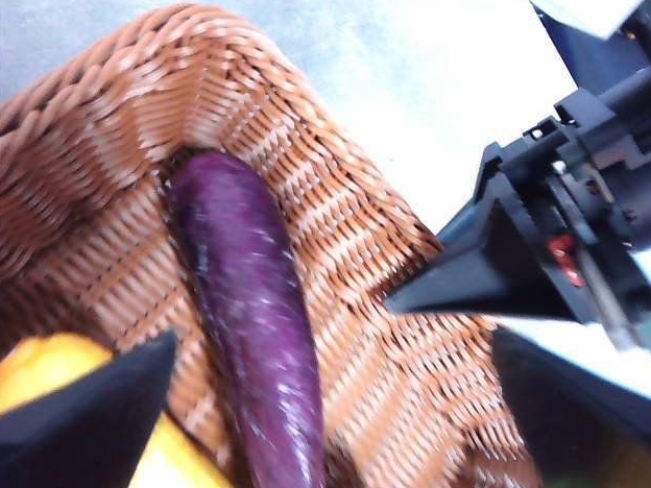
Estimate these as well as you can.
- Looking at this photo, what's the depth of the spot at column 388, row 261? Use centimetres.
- 23.5 centimetres or so.
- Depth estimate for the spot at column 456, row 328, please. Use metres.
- I'd say 0.242 metres.
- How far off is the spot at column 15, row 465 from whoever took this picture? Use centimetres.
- Approximately 5.5 centimetres.
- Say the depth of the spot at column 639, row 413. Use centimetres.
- 7.4 centimetres.
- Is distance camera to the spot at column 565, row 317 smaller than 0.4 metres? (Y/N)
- Y
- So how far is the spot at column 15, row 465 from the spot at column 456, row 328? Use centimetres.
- About 21.4 centimetres.
